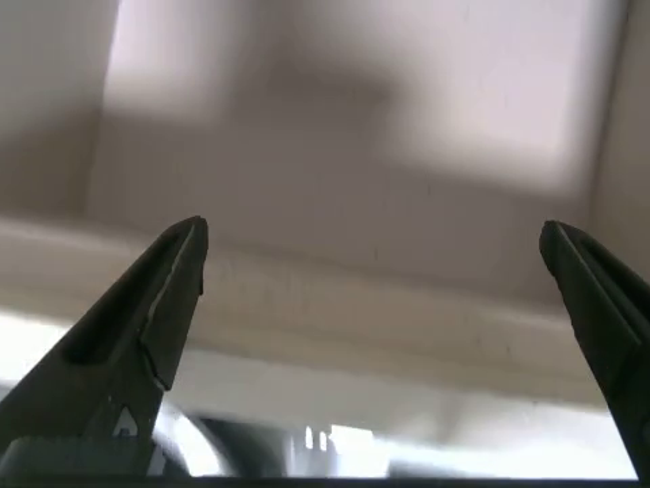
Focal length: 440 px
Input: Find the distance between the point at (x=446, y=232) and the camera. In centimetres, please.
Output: Depth: 28.2 centimetres.
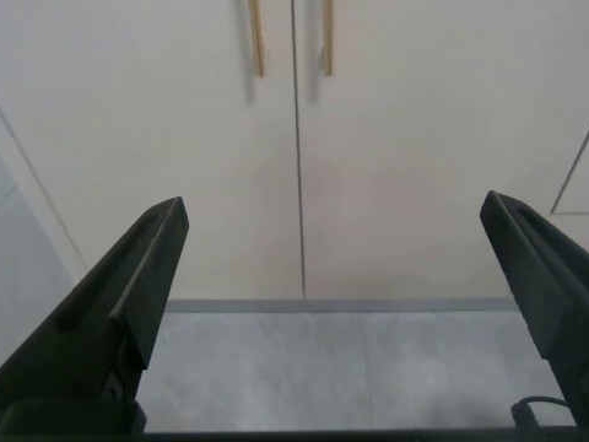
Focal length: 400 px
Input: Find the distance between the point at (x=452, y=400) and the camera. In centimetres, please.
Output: Depth: 69.4 centimetres.
